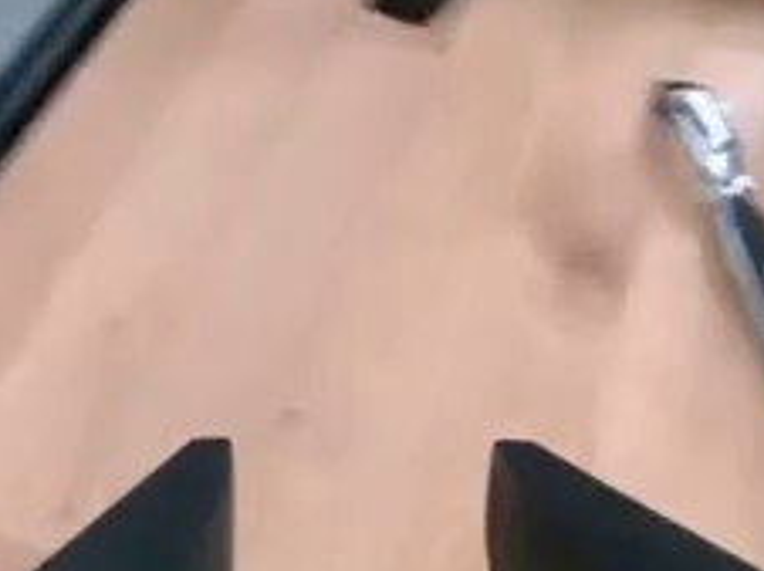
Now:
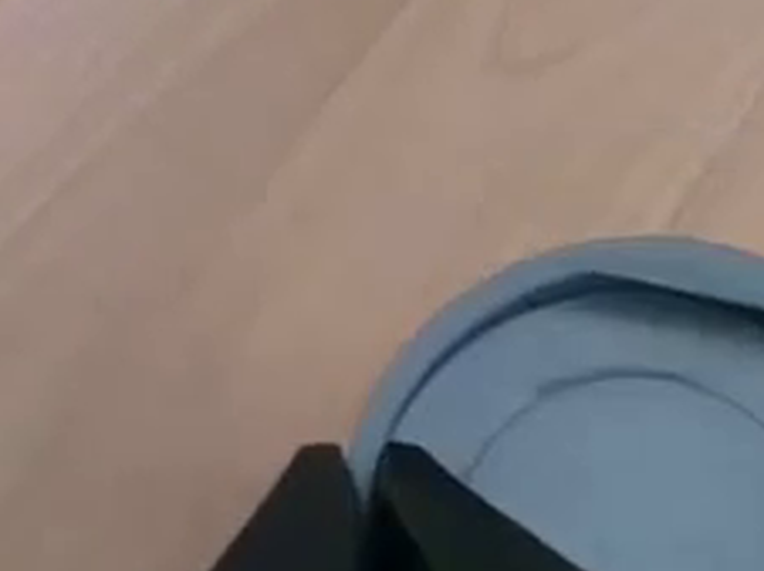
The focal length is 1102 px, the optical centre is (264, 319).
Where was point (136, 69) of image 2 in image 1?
out of view
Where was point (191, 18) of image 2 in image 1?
out of view
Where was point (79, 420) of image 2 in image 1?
out of view
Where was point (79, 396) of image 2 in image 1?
out of view
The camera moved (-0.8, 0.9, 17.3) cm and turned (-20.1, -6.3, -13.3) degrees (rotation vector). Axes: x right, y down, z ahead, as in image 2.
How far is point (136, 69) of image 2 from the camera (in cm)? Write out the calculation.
In image 1: out of view, so can't triangulate
Depth by eye ≈ 15.3 cm
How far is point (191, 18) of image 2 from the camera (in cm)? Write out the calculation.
In image 1: out of view, so can't triangulate
Depth by eye ≈ 15.5 cm
